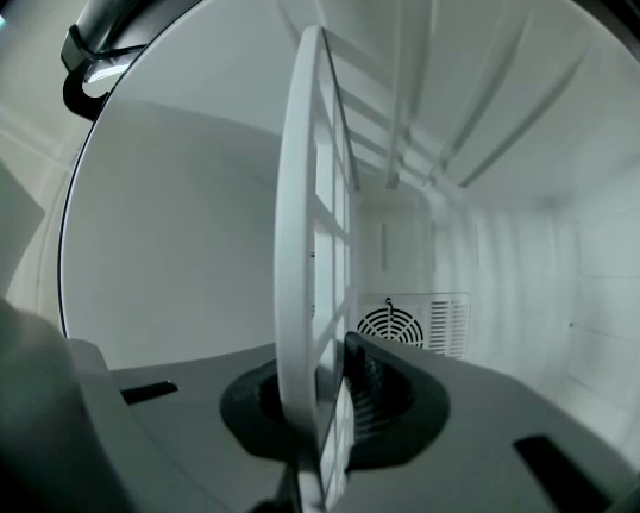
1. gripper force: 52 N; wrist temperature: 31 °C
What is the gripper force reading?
The gripper force reading is 52 N.
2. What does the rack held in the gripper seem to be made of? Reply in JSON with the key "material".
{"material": "plastic"}
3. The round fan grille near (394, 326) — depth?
about 18.5 centimeters
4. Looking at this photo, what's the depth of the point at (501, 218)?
about 15.4 centimeters
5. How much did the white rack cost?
The photo doesn't show what the rack cost, so I can't tell.
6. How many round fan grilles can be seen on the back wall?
There is one round fan grille on the back wall.
